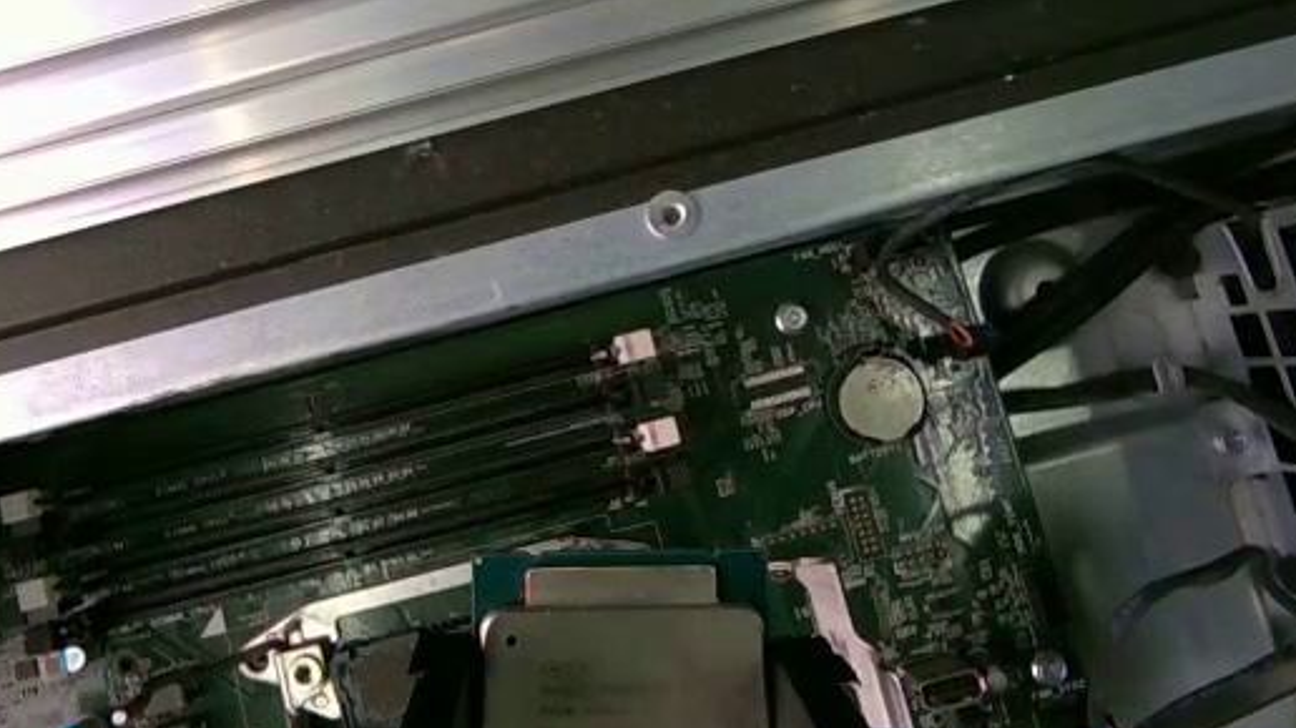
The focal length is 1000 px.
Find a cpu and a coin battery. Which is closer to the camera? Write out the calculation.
Cpu: pixel (616, 689), depth ≈ 14.8 cm
Coin battery: pixel (877, 397), depth ≈ 23.5 cm
Compare the depths: 14.8 < 23.5
Closer: cpu
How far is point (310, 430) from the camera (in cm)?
24.3
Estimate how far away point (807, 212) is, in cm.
13.2
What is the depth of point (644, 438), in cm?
23.7
